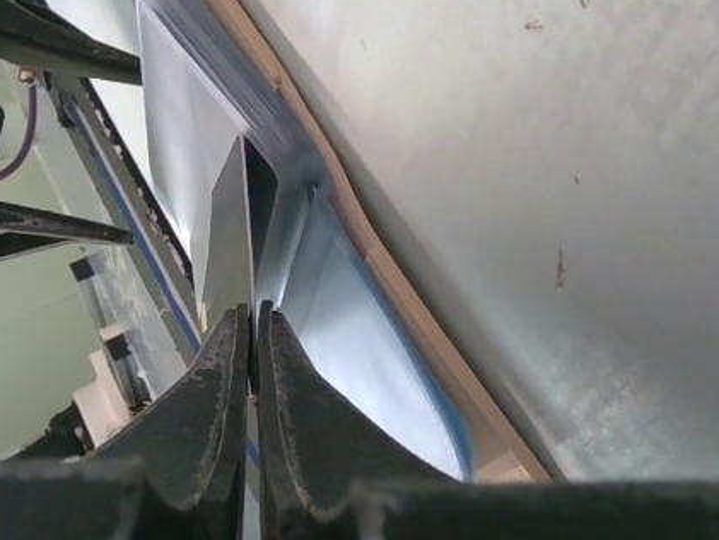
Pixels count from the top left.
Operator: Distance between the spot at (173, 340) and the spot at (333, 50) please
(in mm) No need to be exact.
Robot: Estimated: 351 millimetres.
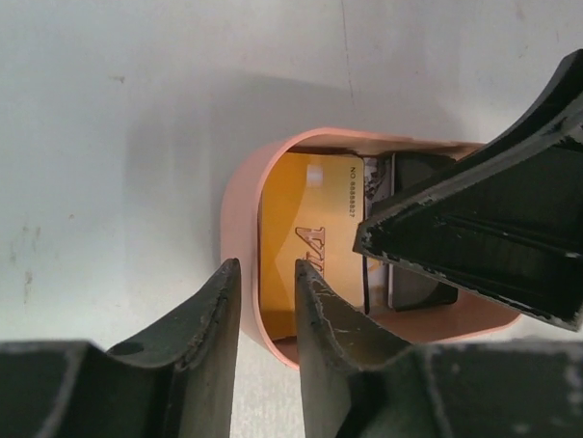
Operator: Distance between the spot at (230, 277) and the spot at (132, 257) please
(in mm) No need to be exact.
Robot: Estimated: 71 millimetres.
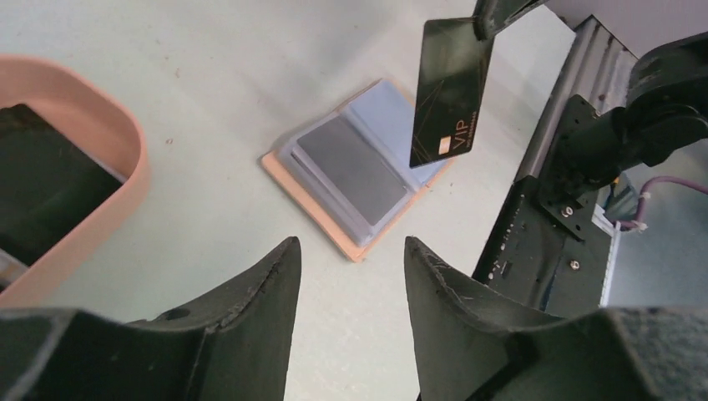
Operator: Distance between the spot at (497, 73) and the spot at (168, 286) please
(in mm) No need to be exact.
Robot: Estimated: 402 millimetres.
